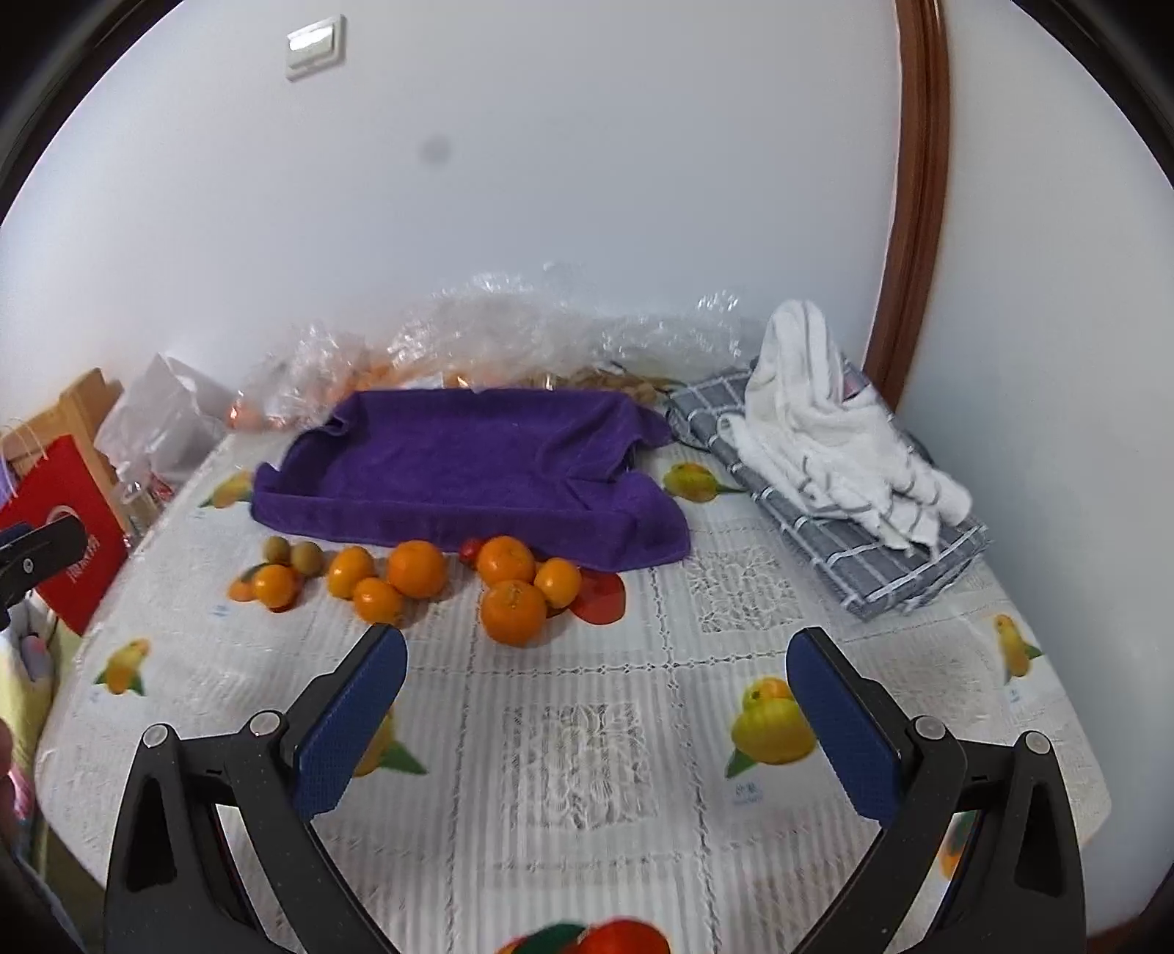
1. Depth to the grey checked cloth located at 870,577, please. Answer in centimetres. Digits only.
27.7
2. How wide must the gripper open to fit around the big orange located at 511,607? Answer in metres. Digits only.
0.040
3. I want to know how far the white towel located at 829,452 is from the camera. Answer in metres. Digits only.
0.337
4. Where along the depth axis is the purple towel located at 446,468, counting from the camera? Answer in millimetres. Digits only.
409
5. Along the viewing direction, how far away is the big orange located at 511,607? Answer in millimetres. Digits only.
259
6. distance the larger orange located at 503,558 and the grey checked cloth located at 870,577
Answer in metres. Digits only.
0.257
